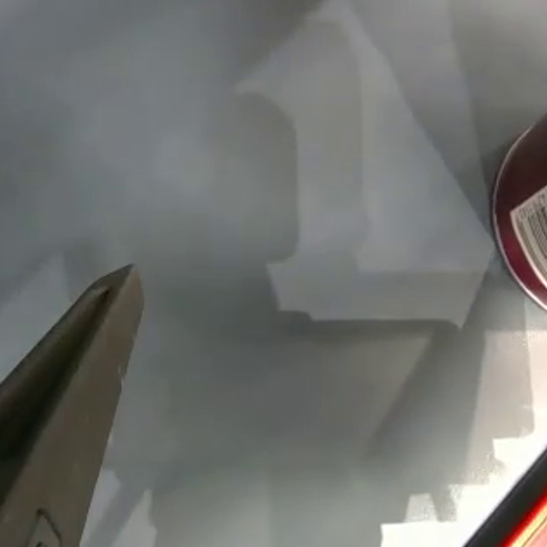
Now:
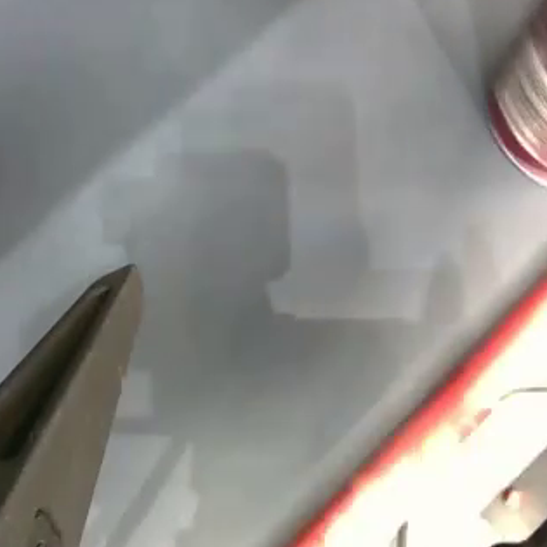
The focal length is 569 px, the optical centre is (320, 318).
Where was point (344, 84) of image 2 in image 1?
[311, 193]
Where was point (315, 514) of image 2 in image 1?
out of view
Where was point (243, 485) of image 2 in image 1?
out of view
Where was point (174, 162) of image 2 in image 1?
hidden
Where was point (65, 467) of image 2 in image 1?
on the gripper
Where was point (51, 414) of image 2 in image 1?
on the gripper
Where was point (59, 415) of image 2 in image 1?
on the gripper
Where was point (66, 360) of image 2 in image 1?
on the gripper
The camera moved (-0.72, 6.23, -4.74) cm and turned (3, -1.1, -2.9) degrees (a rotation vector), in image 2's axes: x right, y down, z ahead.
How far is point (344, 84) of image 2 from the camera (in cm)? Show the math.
Match in image 1: (311, 193)
Lens distortion: small
Without the rotation = (311, 193) rotated by (-3, 1.1, 2.9) degrees = (327, 224)
Disparity in y = 224 - 84 = 140 px
Pixels from centre = 224 - 318 = -94 px
Depth = (focal length * move down - pixels from centre * move ahead) / disparity = (569 * 6.23 - (-94) * (-4.74)) / 140 = (3544.87 - 445.56) / 140 = 3099.31 / 140 = 22.1 cm
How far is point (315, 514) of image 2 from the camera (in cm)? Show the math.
Match in image 1: out of view, so can't triangulate
Estimated depth ~ 19.0 cm
